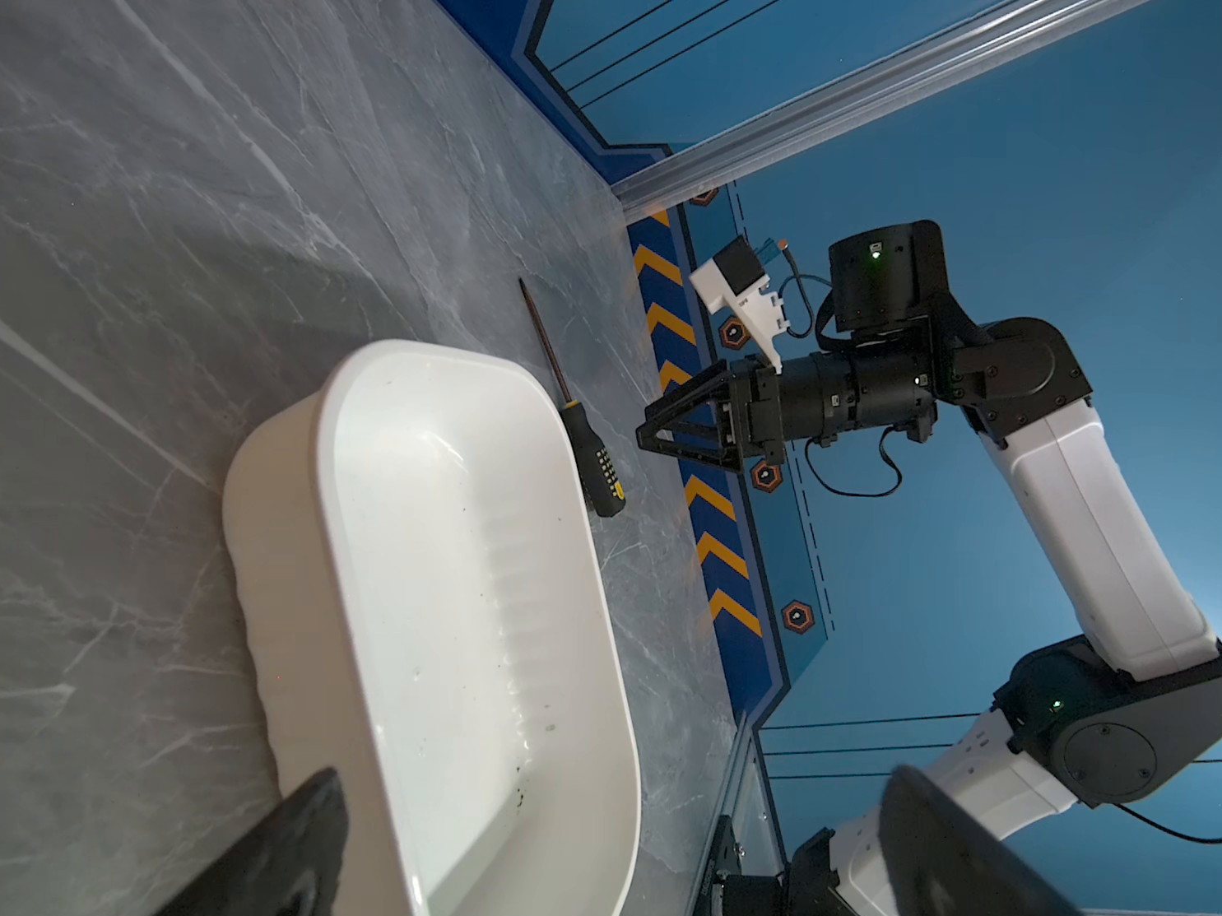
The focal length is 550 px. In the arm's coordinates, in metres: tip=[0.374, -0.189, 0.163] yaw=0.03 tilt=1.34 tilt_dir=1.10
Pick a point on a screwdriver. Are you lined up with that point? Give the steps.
Screwdriver: pixel (597, 471)
Spot straight below the gripper: (105, 828)
Error right in the picture ≈ 0.236 m
Error up in the picture ≈ 0.243 m
Picture right, in the arm's axes = (cos(yaw), sin(yaw)) = (cos(0.03), sin(0.03)) = (1.000, 0.030)
Picture up, in the arm's axes = (-sin(yaw), cos(yaw)) = (-0.030, 1.000)
Move = error right * picture right + error up * picture up = 0.236 * (1.000, 0.030) + 0.243 * (-0.030, 1.000) = (0.229, 0.250) m
Target = tip + move = (0.374, -0.189) + (0.229, 0.250) = (0.603, 0.061) m
Distance to move = sqrt(0.229^2 + 0.250^2) = 0.339 m
Lined up (within 0.02 m)? 0.339 >= 0.02, so no
